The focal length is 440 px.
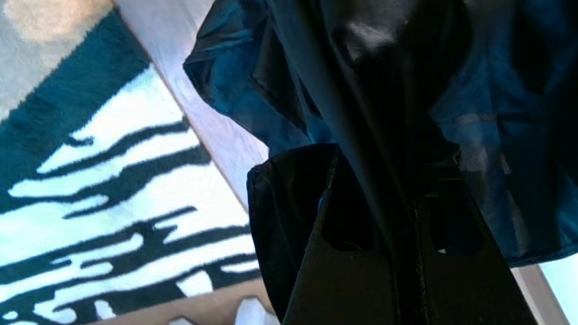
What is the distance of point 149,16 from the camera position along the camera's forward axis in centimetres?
64.0

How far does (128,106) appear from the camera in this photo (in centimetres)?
72.4

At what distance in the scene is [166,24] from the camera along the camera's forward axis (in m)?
0.646

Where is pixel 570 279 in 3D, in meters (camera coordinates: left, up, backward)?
(-0.257, -0.108, -0.379)

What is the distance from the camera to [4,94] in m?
0.719

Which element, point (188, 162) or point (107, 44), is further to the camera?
point (188, 162)

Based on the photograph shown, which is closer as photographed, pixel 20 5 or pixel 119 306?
pixel 20 5

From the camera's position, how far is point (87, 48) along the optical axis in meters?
0.669

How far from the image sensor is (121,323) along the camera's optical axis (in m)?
1.069

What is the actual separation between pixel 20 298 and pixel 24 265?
11.3 cm

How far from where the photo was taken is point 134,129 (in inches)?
29.53

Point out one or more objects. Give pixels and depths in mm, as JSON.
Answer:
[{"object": "patterned rug", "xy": [64, 190], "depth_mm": 830}]

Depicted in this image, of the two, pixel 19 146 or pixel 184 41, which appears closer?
pixel 184 41

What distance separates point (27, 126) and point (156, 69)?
23.7 centimetres

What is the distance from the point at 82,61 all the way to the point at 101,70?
2.8 centimetres

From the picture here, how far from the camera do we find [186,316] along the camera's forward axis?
3.446 feet

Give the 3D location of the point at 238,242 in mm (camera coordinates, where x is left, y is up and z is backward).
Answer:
(97, -156, -903)

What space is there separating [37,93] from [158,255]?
0.378 meters
